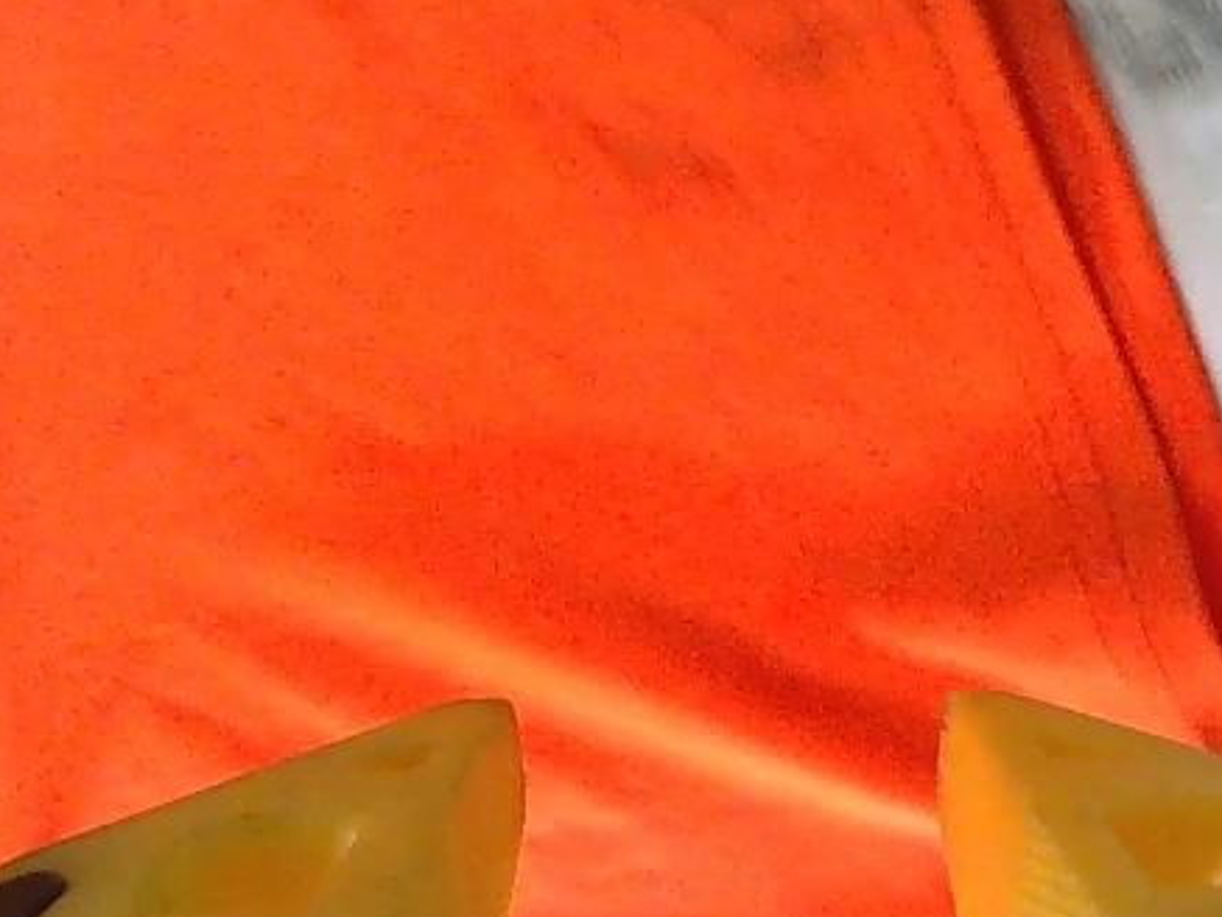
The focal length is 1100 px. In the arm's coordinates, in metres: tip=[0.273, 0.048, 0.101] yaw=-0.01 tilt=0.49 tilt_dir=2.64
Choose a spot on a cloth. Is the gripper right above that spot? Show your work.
Cloth: at (476, 185)
Where the gripper would land: (965, 440)
Gap right in the image ~ -0.089 m
Gap up in the image ~ 0.039 m
Image right, in the arm's axes = (cos(yaw), sin(yaw)) = (cos(-0.01), sin(-0.01)) = (1.000, -0.010)
Image up, in the arm's axes = (-sin(yaw), cos(yaw)) = (0.010, 1.000)
Move = gap right * image right + gap up * image up = -0.089 * (1.000, -0.010) + 0.039 * (0.010, 1.000) = (-0.089, 0.040) m
Target = tip + move = (0.273, 0.048) + (-0.089, 0.040) = (0.184, 0.088) m
Length of the move = sqrt((-0.089)**2 + 0.040**2) = 0.098 m
Lined up (within 0.02 m)? 0.098 >= 0.02, so no
